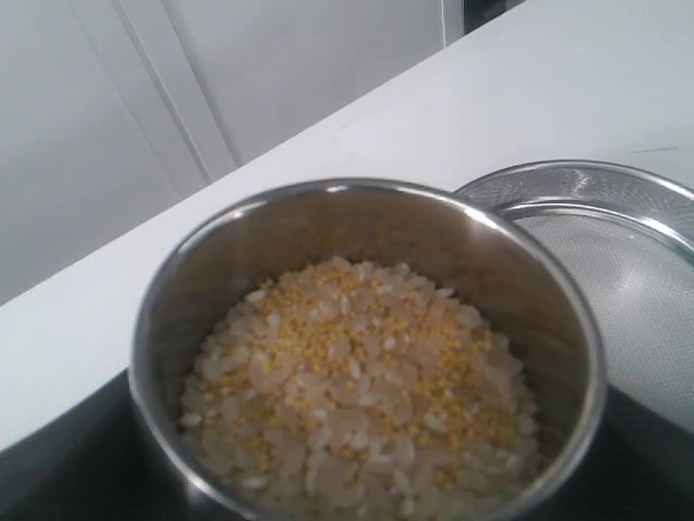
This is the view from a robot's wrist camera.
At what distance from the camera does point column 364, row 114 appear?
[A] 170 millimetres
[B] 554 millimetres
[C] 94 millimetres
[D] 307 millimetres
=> B
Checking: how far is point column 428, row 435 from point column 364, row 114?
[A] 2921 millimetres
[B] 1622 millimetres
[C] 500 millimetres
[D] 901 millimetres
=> C
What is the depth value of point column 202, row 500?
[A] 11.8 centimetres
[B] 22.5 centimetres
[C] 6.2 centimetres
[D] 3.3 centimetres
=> C
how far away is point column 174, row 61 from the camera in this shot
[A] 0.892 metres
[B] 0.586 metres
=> A
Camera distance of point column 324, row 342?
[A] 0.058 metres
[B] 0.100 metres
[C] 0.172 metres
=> B
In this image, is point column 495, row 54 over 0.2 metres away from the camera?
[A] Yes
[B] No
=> A
